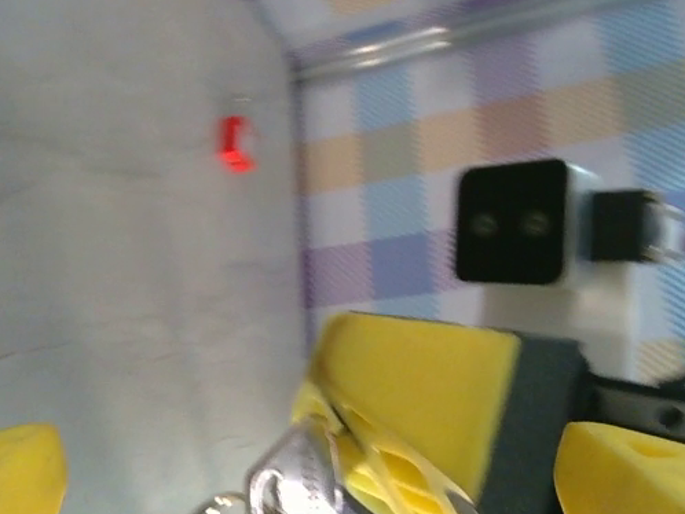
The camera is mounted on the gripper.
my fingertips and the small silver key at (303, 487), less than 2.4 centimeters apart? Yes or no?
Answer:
yes
